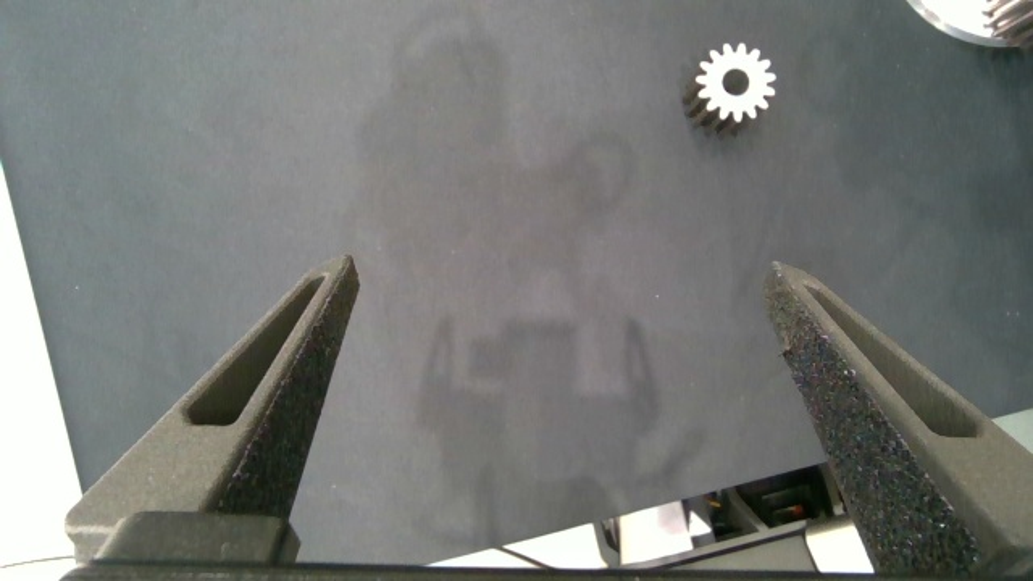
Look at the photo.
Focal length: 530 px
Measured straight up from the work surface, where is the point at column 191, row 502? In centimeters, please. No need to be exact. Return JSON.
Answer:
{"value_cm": 24}
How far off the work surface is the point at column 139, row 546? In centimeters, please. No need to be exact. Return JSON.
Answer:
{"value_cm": 24}
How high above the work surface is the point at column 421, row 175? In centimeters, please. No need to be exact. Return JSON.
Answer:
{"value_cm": 0}
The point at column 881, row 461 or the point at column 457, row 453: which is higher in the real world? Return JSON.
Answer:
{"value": "point at column 881, row 461"}
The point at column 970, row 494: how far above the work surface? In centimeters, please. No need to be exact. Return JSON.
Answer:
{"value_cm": 23}
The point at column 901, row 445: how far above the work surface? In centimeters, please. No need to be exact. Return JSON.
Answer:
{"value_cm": 22}
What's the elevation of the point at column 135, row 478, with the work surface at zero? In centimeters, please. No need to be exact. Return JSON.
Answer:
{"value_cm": 23}
